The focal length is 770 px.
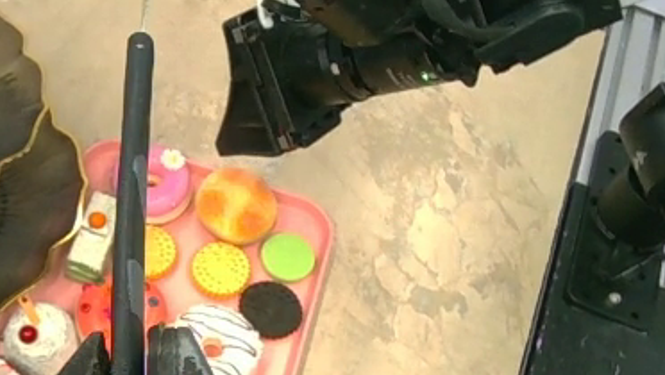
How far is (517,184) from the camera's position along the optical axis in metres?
0.732

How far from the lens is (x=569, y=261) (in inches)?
27.09

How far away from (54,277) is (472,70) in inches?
13.24

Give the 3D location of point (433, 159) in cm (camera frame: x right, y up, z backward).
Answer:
(8.6, 2.4, -72.5)

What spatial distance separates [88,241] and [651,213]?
1.413 ft

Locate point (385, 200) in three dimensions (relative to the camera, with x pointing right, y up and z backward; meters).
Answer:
(0.042, -0.012, -0.685)

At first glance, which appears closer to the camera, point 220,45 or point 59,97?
point 59,97

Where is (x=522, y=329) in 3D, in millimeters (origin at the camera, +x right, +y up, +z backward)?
(147, -114, -648)

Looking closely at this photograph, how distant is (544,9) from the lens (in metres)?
0.422

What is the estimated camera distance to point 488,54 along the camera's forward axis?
1.436 ft

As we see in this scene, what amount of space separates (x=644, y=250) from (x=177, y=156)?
15.36 inches

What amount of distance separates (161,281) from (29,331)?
117 millimetres

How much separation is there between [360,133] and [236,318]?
22.6 cm

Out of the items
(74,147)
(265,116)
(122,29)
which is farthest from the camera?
(122,29)

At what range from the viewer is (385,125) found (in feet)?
2.414

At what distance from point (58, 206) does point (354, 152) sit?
27.1 cm

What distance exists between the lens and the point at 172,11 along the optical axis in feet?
2.477

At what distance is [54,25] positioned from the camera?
709mm

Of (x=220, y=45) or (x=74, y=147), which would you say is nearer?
(x=74, y=147)

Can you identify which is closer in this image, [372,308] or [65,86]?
[372,308]

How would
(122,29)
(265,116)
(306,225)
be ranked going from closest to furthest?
(265,116) → (306,225) → (122,29)

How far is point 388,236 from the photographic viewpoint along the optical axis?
26.24 inches

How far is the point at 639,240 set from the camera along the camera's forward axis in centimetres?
67.4
